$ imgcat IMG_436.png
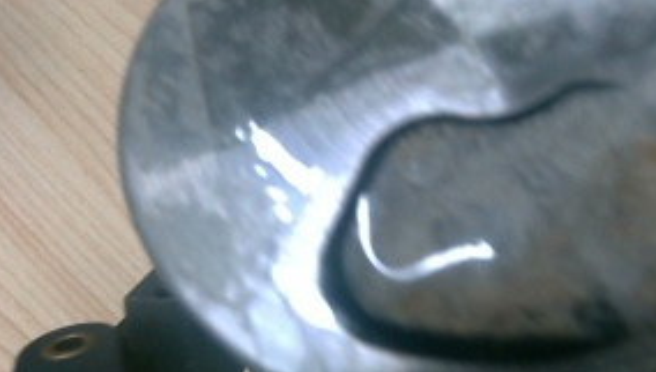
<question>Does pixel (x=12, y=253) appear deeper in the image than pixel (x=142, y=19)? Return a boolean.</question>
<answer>false</answer>
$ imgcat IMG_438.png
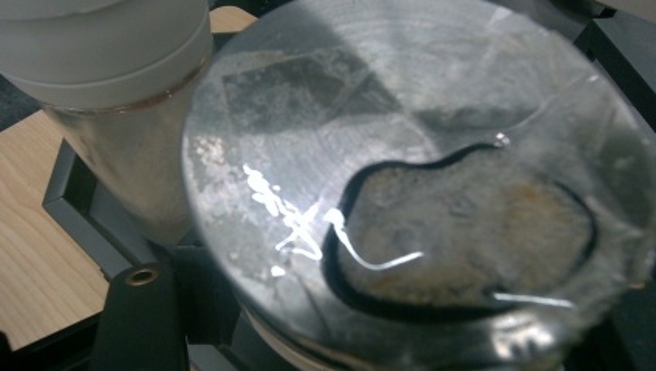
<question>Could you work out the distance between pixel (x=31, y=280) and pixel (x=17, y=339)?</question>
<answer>about 43 millimeters</answer>
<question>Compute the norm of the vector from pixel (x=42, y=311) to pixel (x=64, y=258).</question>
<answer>about 40 millimeters</answer>
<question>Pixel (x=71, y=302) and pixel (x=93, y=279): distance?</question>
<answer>about 20 millimeters</answer>
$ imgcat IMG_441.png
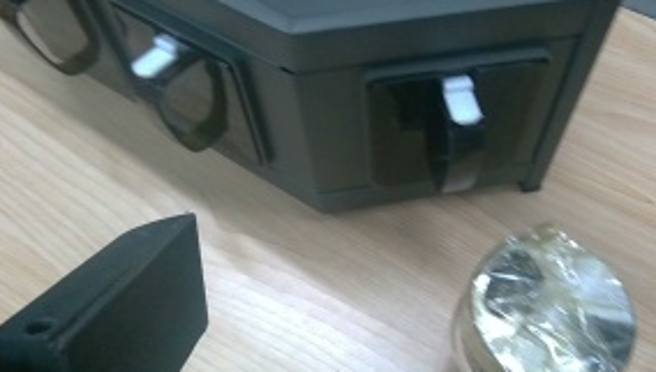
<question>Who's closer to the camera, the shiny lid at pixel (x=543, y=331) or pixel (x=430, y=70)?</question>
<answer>the shiny lid at pixel (x=543, y=331)</answer>
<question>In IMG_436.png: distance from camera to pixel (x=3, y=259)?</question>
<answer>about 153 millimeters</answer>
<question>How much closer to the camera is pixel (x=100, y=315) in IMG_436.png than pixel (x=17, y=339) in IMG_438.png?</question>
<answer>103 millimeters</answer>
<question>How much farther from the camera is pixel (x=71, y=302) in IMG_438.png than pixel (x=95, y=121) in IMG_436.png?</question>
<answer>78 millimeters</answer>
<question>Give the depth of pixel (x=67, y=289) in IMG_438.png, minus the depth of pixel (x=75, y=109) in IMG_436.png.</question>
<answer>79 millimeters</answer>
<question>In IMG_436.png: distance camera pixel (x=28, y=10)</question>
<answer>about 213 millimeters</answer>
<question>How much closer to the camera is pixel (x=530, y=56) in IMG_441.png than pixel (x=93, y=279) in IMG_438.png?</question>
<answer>74 millimeters</answer>
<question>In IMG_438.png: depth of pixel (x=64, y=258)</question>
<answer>about 270 millimeters</answer>
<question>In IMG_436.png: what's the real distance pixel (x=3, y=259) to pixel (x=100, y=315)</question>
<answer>about 38 millimeters</answer>
